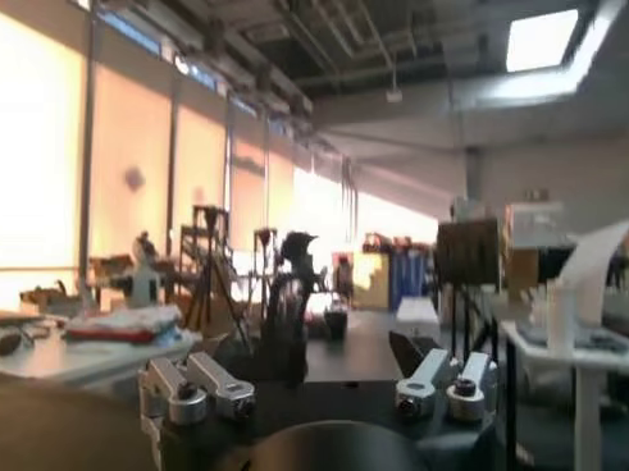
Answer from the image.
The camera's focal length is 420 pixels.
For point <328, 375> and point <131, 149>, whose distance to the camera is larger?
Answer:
Point <131, 149>.
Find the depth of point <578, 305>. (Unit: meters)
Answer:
Approx. 2.10 m.
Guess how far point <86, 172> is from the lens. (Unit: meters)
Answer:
Approx. 4.29 m.
